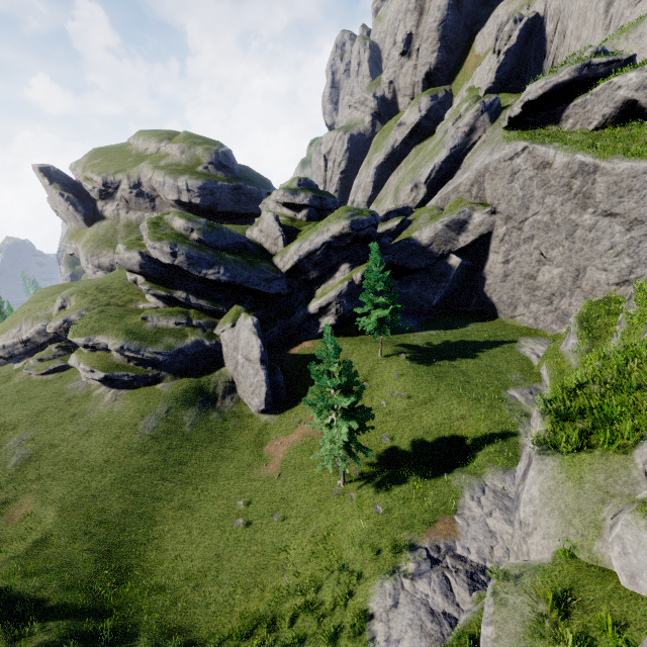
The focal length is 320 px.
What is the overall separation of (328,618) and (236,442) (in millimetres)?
16522

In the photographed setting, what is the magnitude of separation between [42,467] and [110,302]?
809 inches

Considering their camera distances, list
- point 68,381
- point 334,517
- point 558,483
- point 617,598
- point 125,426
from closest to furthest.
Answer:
point 617,598 < point 558,483 < point 334,517 < point 125,426 < point 68,381

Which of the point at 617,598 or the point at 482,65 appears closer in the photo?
the point at 617,598

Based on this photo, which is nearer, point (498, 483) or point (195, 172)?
point (498, 483)

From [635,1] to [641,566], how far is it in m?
61.0

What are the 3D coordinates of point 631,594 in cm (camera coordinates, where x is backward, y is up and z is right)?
(-760, -638, 723)

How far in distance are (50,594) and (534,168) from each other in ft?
150

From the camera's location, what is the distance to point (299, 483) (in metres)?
22.4

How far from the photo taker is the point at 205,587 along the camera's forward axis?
1756 cm

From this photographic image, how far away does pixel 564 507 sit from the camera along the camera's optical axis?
9750mm

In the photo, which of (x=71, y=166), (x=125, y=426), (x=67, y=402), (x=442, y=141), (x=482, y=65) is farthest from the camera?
(x=71, y=166)

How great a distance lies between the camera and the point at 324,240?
3300cm

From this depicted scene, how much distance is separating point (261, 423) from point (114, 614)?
15.0 metres

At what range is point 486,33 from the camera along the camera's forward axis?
2280 inches

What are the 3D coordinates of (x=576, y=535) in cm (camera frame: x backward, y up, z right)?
(-920, -603, 720)

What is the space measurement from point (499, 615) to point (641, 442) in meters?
6.31

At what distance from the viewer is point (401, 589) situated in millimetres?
12391

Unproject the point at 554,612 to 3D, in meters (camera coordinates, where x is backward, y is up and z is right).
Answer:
(-7.93, -7.07, 5.66)

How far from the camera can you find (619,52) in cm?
2827

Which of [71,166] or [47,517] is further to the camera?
[71,166]

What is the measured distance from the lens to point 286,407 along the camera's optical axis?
98.5ft

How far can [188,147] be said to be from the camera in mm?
56875
